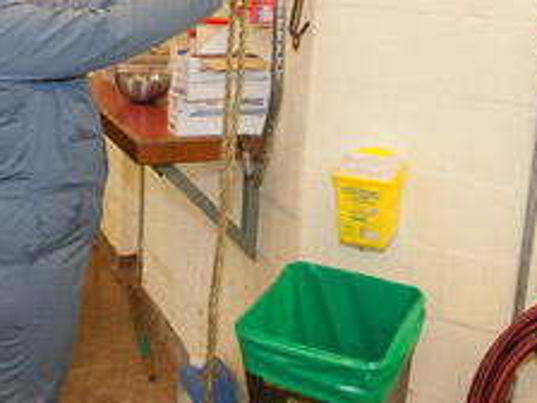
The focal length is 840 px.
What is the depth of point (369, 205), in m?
1.81
